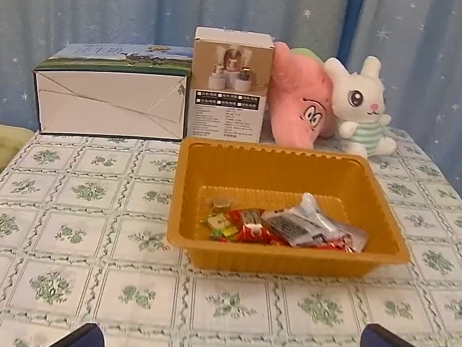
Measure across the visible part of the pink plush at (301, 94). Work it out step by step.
Real size ≈ 11.6 cm
Edge pixels: (267, 97), (332, 92)
Apparent size = √((332 - 267)² + (97 - 92)²) = 65 px
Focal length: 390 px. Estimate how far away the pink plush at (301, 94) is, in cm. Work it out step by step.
Depth = focal length × real size / apparent size = 390 × 11.6 / 65 = 69.6 cm
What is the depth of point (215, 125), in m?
0.67
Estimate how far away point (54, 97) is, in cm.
59.4
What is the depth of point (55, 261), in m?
0.42
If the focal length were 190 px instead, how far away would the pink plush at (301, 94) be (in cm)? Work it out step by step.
Depth = focal length × real size / apparent size = 190 × 11.6 / 65 = 33.9 cm
